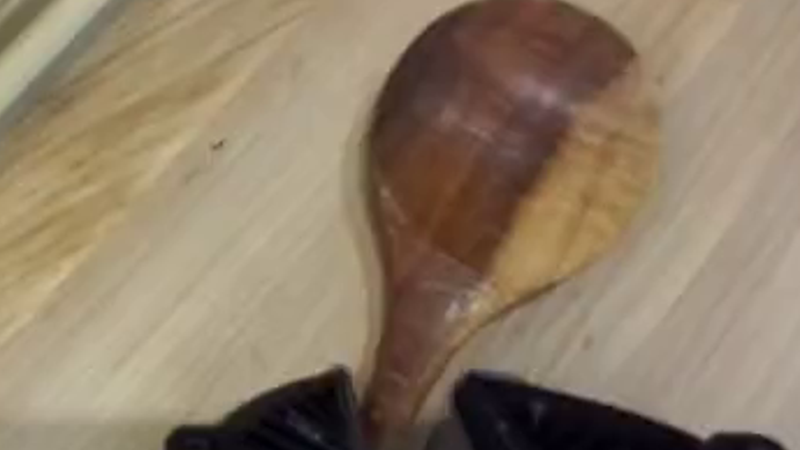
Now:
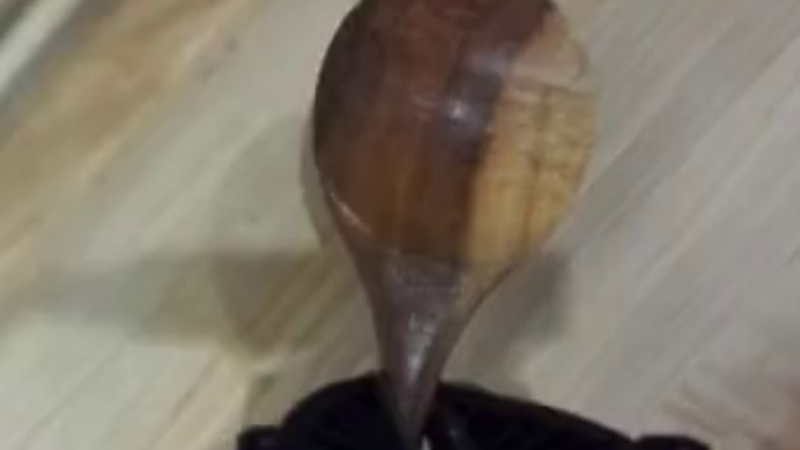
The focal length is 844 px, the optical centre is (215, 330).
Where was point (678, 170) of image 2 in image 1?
[768, 287]
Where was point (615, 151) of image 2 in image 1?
[693, 267]
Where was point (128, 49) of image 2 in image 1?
[86, 152]
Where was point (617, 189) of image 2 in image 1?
[704, 311]
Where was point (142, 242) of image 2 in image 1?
[110, 395]
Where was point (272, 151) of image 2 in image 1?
[278, 274]
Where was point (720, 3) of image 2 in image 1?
[775, 103]
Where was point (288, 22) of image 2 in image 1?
[287, 120]
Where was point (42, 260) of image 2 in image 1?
out of view
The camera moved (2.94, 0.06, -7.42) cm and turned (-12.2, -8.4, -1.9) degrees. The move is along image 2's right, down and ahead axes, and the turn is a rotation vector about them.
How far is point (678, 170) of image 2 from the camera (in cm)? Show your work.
Match in image 1: (768, 287)
Lens distortion: small
Corrected for the turn = (768, 287) rotated by (12.2, 8.4, 1.9) degrees = (994, 109)
Parallax in x = 994 - 678 = 316 px
Pixels from centre = 994 - 215 = 779 px
Depth = (focal length · move right - pixels from centre · move ahead) / parallax = (844 · 2.94 - 779 · (-7.42)) / 316 = (2481.36 - (-5780.18)) / 316 = 8261.54 / 316 = 26.1 cm
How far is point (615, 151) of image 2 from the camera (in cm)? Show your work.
Match in image 1: (693, 267)
Lens distortion: small
Corrected for the turn = (693, 267) rotated by (12.2, 8.4, 1.9) degrees = (903, 84)
Parallax in x = 903 - 615 = 288 px
Pixels from centre = 903 - 215 = 688 px
Depth = (focal length · move right - pixels from centre · move ahead) / parallax = (844 · 2.94 - 688 · (-7.42)) / 288 = (2481.36 - (-5104.96)) / 288 = 7586.32 / 288 = 26.3 cm
